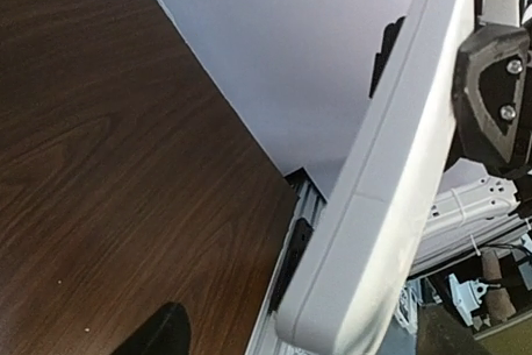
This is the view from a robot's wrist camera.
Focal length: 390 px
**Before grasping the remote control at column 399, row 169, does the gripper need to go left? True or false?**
false

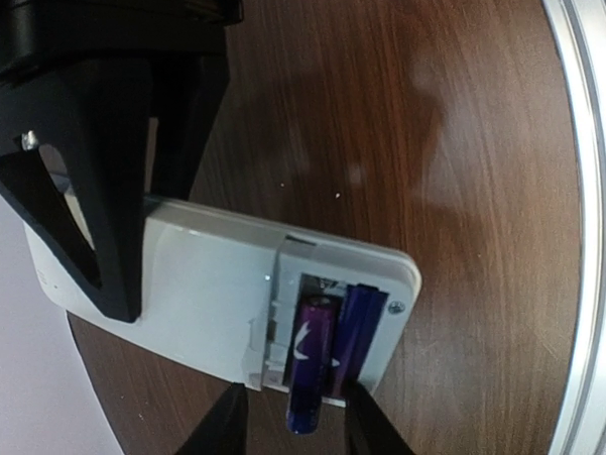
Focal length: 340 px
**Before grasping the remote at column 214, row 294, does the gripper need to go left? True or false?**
true

